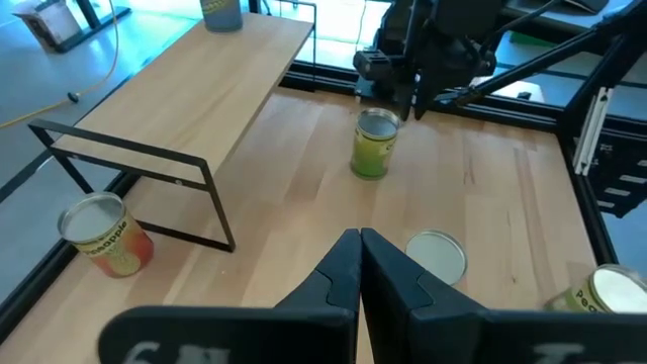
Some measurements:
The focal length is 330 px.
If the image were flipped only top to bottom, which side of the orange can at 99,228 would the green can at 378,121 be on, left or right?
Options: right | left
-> right
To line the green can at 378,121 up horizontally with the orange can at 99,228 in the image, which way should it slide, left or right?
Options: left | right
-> left
